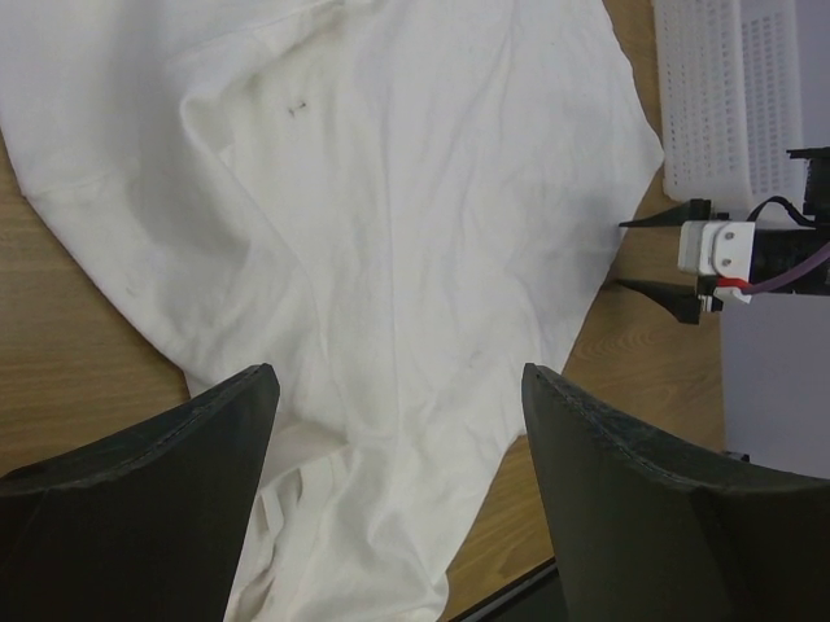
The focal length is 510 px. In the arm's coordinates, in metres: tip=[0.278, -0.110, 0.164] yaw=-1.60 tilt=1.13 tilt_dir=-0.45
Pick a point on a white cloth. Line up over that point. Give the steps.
White cloth: pixel (367, 197)
Where the gripper would land: (218, 369)
Gap right in the picture ≈ 0.091 m
Gap up in the picture ≈ 0.111 m
Picture right, in the arm's axes = (cos(yaw), sin(yaw)) = (cos(-1.60), sin(-1.60)) = (-0.029, -1.000)
Picture up, in the arm's axes = (-sin(yaw), cos(yaw)) = (1.000, -0.029)
Move = gap right × picture right + gap up × picture up = 0.091 × (-0.029, -1.000) + 0.111 × (1.000, -0.029) = (0.108, -0.094) m
Goal = tip + move = (0.278, -0.110) + (0.108, -0.094) = (0.386, -0.204) m
Distance to move = √(0.108² + (-0.094)²) = 0.143 m
Already lined up (within 0.02 m)? 0.143 ≥ 0.02, so no
